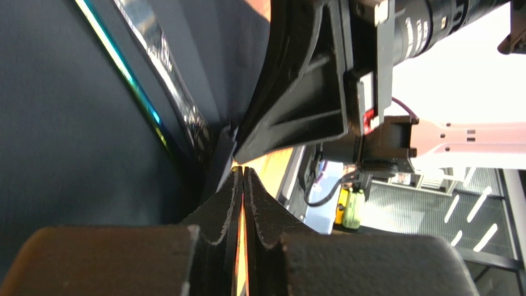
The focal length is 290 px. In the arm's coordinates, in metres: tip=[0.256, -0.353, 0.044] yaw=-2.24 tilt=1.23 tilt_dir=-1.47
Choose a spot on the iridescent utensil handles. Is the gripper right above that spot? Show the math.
Iridescent utensil handles: pixel (156, 61)
Going straight down, the gripper lands at: (187, 166)
Gap right in the picture ≈ -0.026 m
Gap up in the picture ≈ 0.056 m
Picture right, in the arm's axes = (cos(yaw), sin(yaw)) = (cos(-2.24), sin(-2.24)) = (-0.620, -0.784)
Picture up, in the arm's axes = (-sin(yaw), cos(yaw)) = (0.784, -0.620)
Move = gap right × picture right + gap up × picture up = -0.026 × (-0.620, -0.784) + 0.056 × (0.784, -0.620) = (0.060, -0.014) m
Goal = tip + move = (0.256, -0.353) + (0.060, -0.014) = (0.316, -0.367) m
Distance to move = √(0.060² + (-0.014)²) = 0.062 m
Lined up (within 0.02 m)? 0.062 ≥ 0.02, so no
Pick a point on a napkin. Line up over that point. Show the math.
Napkin: pixel (34, 122)
Going straight down, the gripper lands at: (187, 166)
Gap right in the picture ≈ -0.078 m
Gap up in the picture ≈ 0.033 m
Picture right, in the arm's axes = (cos(yaw), sin(yaw)) = (cos(-2.24), sin(-2.24)) = (-0.620, -0.784)
Picture up, in the arm's axes = (-sin(yaw), cos(yaw)) = (0.784, -0.620)
Move = gap right × picture right + gap up × picture up = -0.078 × (-0.620, -0.784) + 0.033 × (0.784, -0.620) = (0.074, 0.041) m
Goal = tip + move = (0.256, -0.353) + (0.074, 0.041) = (0.330, -0.312) m
Distance to move = √(0.074² + 0.041²) = 0.085 m
Lined up already (within 0.02 m)? 0.085 ≥ 0.02, so no
